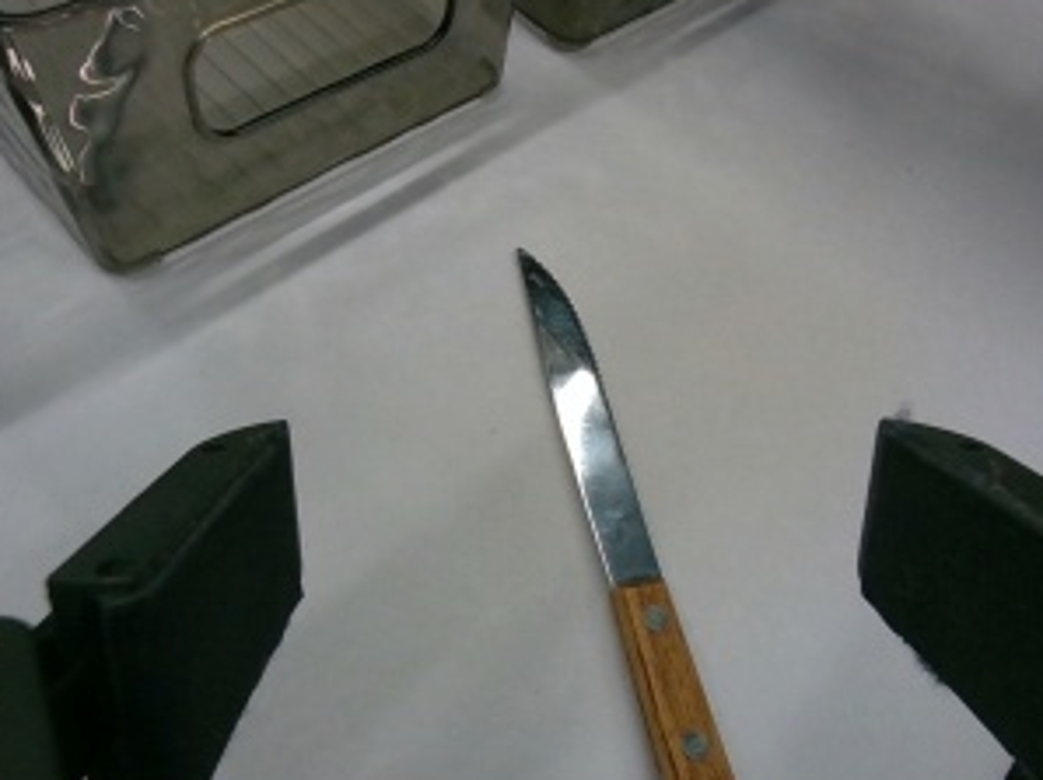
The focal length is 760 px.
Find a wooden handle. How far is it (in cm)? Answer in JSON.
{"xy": [694, 767], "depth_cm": 15.5}
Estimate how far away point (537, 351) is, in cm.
21.7
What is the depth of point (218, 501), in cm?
7.9
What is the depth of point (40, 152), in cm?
17.3
